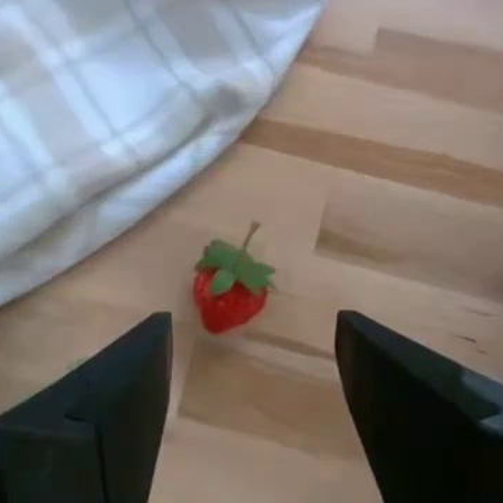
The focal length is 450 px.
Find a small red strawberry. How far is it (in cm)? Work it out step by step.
Location: (234, 280)
Opposite edges: (220, 241), (247, 322)
Size in pixels = sqrt((247 - 220)^2 + (322 - 241)^2) = 85 px
True size: about 3.9 cm
Distance from the camera = focal length * true size / size in pixels = 450 * 3.9 / 85 = 20.6 cm
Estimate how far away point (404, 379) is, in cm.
7.3
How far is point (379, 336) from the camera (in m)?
0.090
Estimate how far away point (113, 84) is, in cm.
20.1
